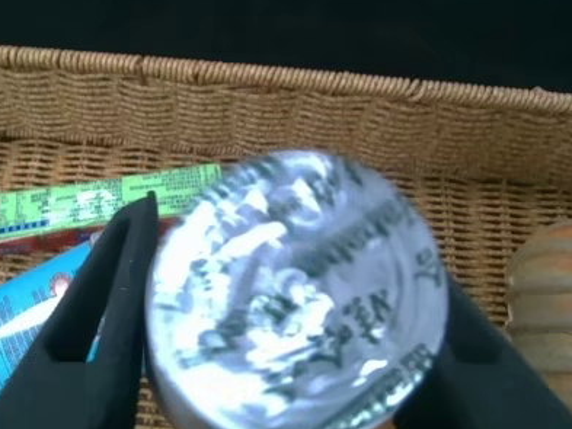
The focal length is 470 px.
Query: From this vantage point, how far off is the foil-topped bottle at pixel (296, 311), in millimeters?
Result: Maybe 75 mm.
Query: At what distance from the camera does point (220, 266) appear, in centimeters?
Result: It's about 7.7 cm away.
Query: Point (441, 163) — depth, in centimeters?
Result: I'd estimate 27.8 cm.
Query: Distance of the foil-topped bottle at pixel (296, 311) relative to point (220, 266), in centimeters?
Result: They're about 1.4 cm apart.
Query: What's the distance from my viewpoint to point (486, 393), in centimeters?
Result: Roughly 8.1 cm.
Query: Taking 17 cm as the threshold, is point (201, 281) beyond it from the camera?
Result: no
